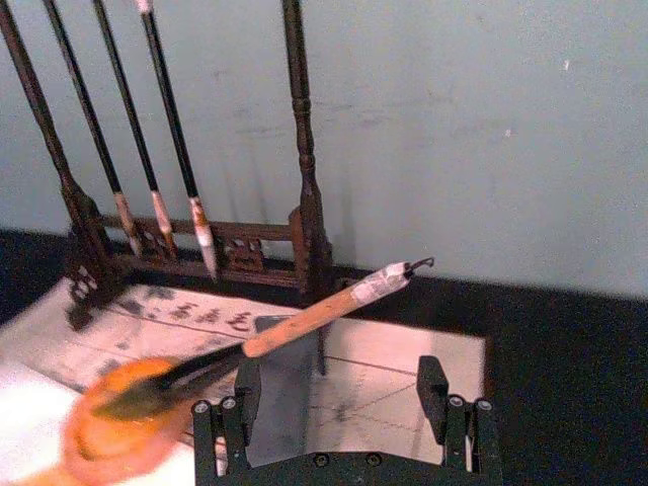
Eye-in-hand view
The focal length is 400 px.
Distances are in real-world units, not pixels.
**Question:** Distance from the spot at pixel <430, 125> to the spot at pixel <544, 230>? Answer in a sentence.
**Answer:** The straight-line distance between the spot at pixel <544, 230> and the spot at pixel <430, 125> is 0.148 m.

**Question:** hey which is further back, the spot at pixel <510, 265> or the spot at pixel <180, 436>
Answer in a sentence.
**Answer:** Of the spot at pixel <510, 265> and the spot at pixel <180, 436>, the more remote from the camera is the spot at pixel <510, 265>.

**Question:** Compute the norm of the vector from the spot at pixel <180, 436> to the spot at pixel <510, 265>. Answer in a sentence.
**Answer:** The spot at pixel <180, 436> and the spot at pixel <510, 265> are 0.341 m apart.

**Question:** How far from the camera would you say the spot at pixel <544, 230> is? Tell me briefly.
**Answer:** The depth of the spot at pixel <544, 230> is 0.378 m.

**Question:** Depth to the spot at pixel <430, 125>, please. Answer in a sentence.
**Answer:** The spot at pixel <430, 125> has a depth from the camera of 0.367 m.

